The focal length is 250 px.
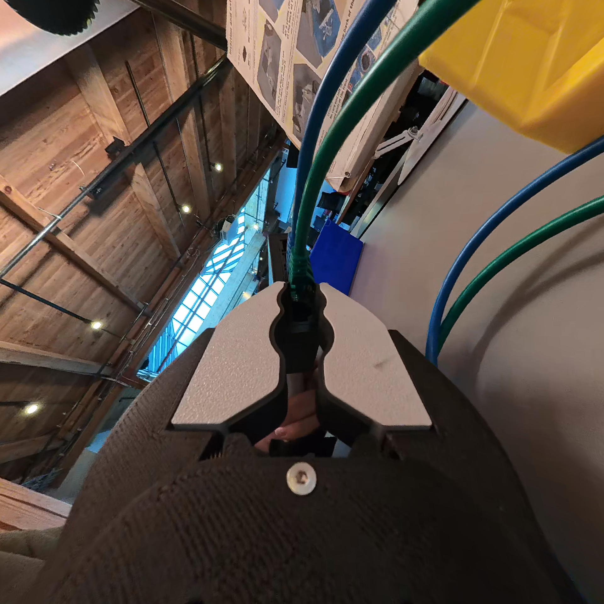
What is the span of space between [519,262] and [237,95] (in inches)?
249.51

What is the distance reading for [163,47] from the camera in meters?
3.002

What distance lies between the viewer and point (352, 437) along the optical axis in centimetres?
7.0

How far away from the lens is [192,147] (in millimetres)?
4155

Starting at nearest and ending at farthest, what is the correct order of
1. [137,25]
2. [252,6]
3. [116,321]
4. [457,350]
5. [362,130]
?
1. [457,350]
2. [362,130]
3. [252,6]
4. [137,25]
5. [116,321]

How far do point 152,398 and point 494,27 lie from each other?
0.196 meters

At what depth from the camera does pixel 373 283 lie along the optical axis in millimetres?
387

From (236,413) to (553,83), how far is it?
0.175m

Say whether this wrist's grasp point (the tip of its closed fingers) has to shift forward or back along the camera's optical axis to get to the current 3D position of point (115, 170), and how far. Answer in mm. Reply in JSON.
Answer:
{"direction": "forward", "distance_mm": 2578}

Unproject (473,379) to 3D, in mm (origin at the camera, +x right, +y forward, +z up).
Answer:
(92, 136, -42)

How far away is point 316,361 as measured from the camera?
0.218 m

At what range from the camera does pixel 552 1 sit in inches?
4.47

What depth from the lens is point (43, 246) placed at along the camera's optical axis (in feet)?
9.082

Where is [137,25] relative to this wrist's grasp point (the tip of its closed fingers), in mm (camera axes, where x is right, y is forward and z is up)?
(-1731, 2523, 2908)

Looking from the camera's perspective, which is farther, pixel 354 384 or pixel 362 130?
pixel 362 130

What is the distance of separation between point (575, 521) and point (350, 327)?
89 mm

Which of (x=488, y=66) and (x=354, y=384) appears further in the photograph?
(x=488, y=66)

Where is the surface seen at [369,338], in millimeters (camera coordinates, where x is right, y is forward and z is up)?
(24, 91, -13)

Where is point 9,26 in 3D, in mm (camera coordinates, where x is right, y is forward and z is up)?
(-1296, 1122, 1221)

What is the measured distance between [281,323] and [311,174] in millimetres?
55

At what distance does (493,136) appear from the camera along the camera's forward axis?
0.236 m

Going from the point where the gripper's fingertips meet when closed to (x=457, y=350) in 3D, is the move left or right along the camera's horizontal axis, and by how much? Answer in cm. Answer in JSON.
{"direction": "right", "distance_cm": 9.6}

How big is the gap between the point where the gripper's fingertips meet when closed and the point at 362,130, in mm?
392

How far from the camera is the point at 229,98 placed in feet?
14.765

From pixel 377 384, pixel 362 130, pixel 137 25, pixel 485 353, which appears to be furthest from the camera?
pixel 137 25

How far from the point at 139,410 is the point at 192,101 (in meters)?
4.508

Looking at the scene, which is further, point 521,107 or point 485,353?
point 485,353
